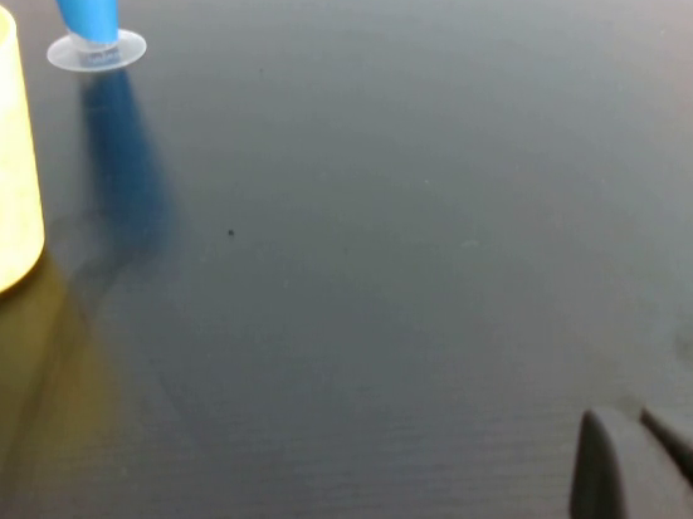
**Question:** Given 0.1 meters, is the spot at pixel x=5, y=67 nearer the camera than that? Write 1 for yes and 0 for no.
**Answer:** 0

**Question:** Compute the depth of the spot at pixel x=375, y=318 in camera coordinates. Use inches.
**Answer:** Estimated at 11.3 inches.

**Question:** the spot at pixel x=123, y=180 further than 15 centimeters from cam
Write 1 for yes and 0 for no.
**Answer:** 1

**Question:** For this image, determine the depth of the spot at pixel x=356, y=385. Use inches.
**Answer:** About 10.4 inches.

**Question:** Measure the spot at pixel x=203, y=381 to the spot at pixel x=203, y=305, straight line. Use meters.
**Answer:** I get 0.037 meters.

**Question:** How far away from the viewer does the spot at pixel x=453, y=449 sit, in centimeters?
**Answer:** The spot at pixel x=453, y=449 sits about 24.4 centimeters away.

